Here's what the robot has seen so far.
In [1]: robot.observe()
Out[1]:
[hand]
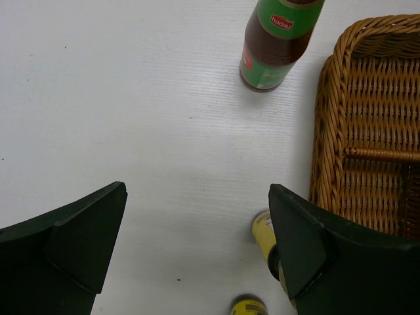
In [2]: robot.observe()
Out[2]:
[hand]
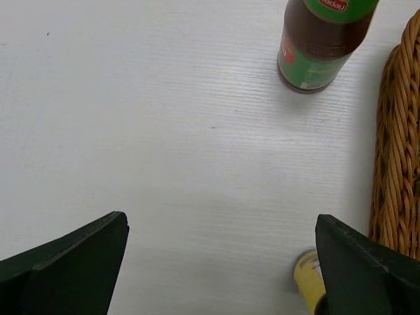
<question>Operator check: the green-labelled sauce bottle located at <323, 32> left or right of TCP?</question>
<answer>right</answer>
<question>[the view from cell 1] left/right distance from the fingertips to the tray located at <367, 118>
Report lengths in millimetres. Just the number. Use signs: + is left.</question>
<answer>-186</answer>
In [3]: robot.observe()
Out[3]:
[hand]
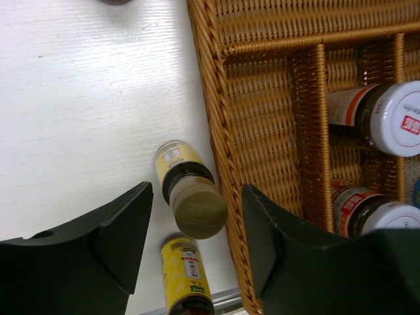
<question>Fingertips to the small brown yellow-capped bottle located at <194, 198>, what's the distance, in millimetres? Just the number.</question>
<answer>19</answer>
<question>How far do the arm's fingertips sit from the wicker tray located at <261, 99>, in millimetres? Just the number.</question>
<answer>165</answer>
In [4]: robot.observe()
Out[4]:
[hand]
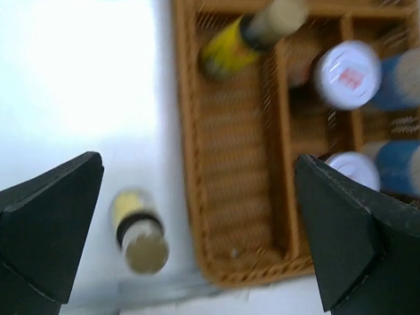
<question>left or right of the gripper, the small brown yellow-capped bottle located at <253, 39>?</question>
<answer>right</answer>
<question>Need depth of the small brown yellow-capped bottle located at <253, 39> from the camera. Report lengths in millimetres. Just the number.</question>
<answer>274</answer>
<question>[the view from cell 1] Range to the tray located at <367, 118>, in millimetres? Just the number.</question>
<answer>285</answer>
